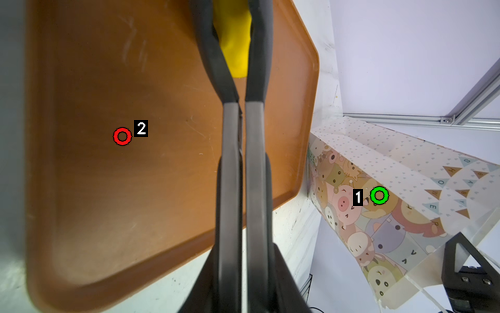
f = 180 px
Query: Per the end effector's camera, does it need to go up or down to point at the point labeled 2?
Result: Up
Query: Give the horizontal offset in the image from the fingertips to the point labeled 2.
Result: Left: 70 mm
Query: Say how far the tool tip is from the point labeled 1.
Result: Roughly 264 mm
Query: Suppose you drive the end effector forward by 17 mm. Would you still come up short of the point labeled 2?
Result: Yes
